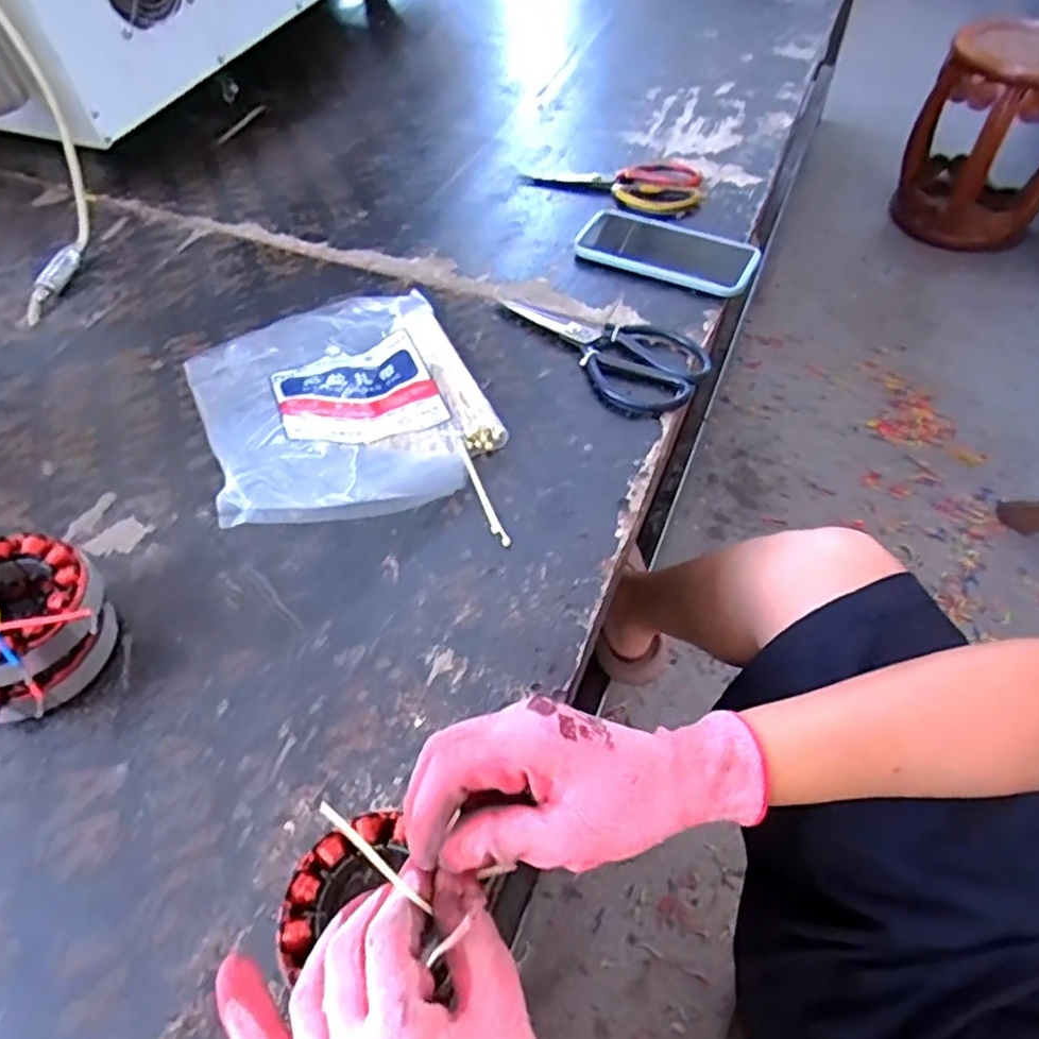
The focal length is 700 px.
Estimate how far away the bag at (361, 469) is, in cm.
53.0
